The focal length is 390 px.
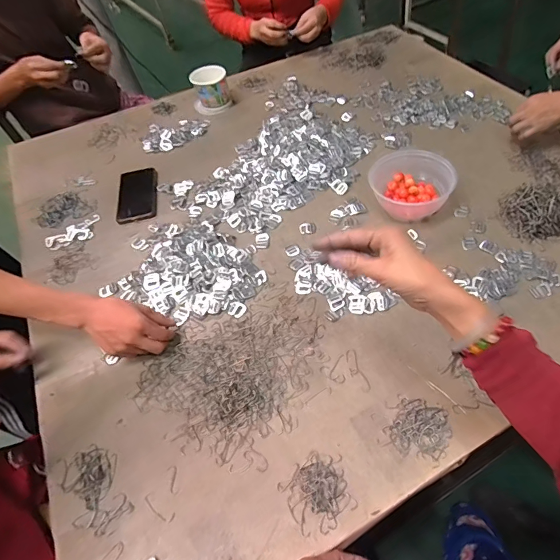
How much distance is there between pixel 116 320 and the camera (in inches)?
24.51

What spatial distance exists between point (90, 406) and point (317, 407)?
34.3 cm

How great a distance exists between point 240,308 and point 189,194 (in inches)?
14.24

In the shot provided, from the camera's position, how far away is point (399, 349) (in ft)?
1.94

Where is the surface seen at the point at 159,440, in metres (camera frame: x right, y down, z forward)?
(-0.164, 0.228, 0.578)

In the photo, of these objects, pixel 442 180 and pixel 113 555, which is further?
pixel 442 180

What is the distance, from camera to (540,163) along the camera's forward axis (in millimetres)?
792

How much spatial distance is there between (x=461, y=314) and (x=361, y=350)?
274 mm

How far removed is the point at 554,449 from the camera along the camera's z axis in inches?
12.39

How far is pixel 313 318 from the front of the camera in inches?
25.82

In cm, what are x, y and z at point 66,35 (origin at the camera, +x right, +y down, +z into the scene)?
(-62.3, -73.0, 134.9)

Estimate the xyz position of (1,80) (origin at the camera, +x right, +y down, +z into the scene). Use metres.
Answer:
(-0.700, -0.509, 1.178)

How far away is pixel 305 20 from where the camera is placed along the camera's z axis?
4.114 ft

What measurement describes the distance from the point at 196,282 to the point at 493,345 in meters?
0.54

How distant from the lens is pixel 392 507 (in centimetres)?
45.7

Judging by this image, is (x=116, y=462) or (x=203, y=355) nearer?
(x=116, y=462)

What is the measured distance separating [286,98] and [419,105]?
0.37m

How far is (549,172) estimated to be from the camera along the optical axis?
0.78 metres

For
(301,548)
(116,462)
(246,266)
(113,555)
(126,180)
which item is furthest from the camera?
(126,180)

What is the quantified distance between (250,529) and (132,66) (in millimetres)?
2683

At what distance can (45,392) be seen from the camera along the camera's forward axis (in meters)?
0.66

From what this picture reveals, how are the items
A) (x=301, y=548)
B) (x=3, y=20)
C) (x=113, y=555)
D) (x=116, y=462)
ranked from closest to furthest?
(x=301, y=548) < (x=113, y=555) < (x=116, y=462) < (x=3, y=20)

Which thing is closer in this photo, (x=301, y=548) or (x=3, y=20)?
(x=301, y=548)
